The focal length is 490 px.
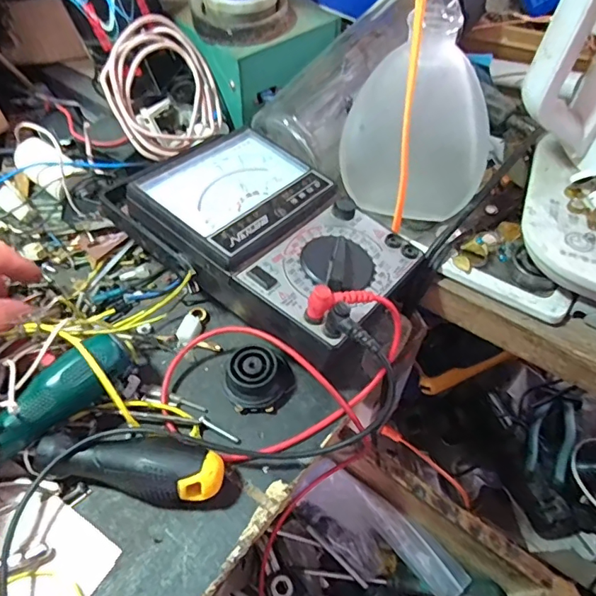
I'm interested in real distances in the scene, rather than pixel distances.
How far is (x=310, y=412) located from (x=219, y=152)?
18.7 cm

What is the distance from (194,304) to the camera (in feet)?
1.112

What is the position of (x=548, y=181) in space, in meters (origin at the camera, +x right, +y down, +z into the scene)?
(0.171, -0.080, 0.337)

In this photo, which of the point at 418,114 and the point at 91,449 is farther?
the point at 418,114

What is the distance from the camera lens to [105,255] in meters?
0.351

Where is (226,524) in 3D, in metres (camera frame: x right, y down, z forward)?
(-0.037, 0.118, 0.257)

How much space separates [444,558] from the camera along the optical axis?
35.9 cm

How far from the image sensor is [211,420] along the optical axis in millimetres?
289

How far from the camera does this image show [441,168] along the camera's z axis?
1.103 ft

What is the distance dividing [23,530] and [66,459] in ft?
0.136

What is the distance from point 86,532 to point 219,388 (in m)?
0.101

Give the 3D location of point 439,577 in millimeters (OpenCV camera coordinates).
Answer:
(102, 201, 354)

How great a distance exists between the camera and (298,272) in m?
0.293

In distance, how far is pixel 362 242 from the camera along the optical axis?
0.320 m

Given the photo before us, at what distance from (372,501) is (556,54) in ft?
1.052

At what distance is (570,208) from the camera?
320 millimetres

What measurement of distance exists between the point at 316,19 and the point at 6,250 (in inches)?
11.30

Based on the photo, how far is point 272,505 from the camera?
262 millimetres

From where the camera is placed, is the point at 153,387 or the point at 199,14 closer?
the point at 153,387

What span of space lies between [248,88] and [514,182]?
22.2 cm

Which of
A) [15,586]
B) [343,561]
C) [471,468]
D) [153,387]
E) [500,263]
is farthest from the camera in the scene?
[471,468]

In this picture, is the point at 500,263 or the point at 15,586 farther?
the point at 500,263

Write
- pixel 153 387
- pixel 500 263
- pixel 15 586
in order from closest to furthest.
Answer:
pixel 15 586 < pixel 153 387 < pixel 500 263
